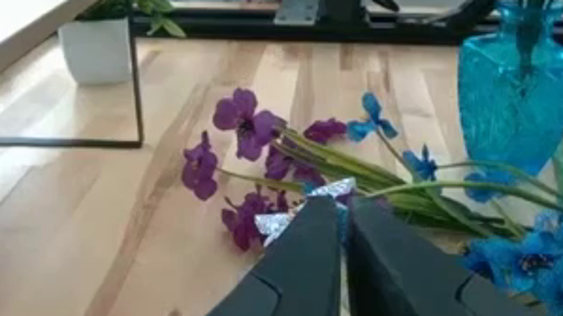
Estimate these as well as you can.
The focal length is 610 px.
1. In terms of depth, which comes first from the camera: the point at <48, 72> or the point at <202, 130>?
the point at <202, 130>
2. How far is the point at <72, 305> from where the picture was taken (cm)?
36.9 centimeters
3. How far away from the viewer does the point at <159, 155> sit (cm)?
52.8 centimeters
